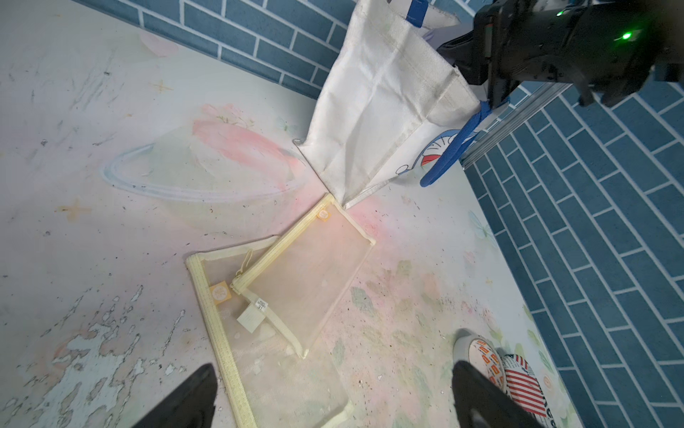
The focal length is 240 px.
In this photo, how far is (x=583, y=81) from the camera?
20.9 cm

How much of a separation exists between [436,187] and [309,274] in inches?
17.69

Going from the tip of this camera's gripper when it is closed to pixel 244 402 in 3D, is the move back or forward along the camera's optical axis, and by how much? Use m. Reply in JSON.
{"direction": "forward", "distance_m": 0.147}

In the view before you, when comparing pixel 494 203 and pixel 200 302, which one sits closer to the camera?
pixel 200 302

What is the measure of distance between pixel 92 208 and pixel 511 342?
0.71 metres

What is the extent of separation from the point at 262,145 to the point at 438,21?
0.39 metres

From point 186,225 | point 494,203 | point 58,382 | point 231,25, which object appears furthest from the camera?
point 494,203

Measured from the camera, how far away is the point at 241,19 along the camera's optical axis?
429mm

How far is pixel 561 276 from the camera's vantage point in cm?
59.9

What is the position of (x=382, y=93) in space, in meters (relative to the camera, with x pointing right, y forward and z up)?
(0.065, 0.325, 0.171)

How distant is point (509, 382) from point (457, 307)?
0.13 meters

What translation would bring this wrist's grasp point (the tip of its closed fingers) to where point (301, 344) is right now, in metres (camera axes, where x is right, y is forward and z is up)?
(-0.040, 0.199, -0.081)

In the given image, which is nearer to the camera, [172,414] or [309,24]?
[172,414]

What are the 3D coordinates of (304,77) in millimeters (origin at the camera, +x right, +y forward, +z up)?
(-66, 529, 313)

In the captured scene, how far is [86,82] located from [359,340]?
481 mm

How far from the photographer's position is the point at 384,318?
36.8cm

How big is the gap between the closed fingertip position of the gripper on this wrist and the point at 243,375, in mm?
206

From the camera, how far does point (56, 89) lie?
0.29 metres

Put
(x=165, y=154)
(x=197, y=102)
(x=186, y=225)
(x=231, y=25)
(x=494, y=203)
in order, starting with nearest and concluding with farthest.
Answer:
(x=186, y=225) < (x=165, y=154) < (x=197, y=102) < (x=231, y=25) < (x=494, y=203)

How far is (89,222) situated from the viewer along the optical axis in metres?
0.25

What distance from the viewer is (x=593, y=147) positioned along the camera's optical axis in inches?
22.29

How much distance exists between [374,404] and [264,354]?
152 millimetres

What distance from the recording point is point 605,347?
1.719ft

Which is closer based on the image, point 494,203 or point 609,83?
point 609,83

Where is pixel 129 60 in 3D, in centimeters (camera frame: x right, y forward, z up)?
(-30.7, 35.9, 23.7)

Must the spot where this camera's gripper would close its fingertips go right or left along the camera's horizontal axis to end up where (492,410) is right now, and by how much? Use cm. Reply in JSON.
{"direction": "right", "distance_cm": 4.5}

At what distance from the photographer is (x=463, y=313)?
462 mm
